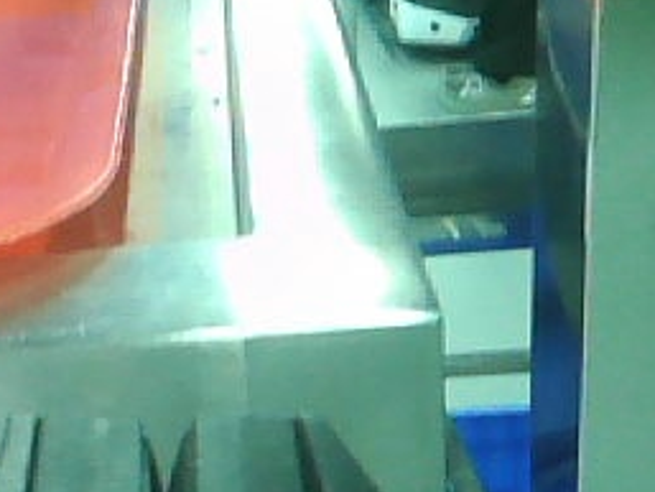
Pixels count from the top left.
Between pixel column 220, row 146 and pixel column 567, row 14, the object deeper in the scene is pixel column 220, row 146.
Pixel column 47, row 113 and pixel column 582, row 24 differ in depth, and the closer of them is pixel column 582, row 24.
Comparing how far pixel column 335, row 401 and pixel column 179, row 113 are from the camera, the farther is pixel column 179, row 113.
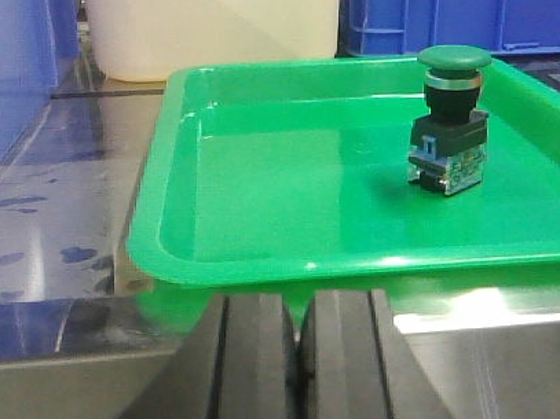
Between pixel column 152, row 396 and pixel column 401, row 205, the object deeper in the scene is pixel column 401, row 205.
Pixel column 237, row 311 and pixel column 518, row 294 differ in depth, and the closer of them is pixel column 237, row 311.
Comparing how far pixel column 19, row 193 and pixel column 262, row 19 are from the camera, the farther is pixel column 262, row 19.
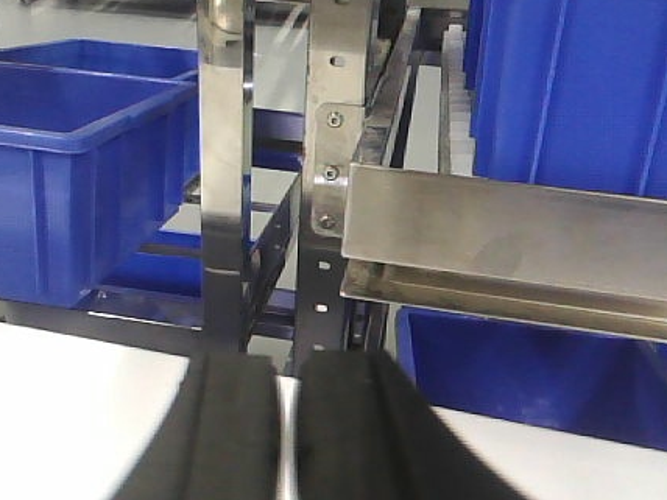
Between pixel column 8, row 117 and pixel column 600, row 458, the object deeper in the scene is pixel column 8, row 117.
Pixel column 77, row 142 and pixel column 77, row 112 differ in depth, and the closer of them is pixel column 77, row 142.
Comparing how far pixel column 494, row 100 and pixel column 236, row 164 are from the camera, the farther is pixel column 236, row 164.
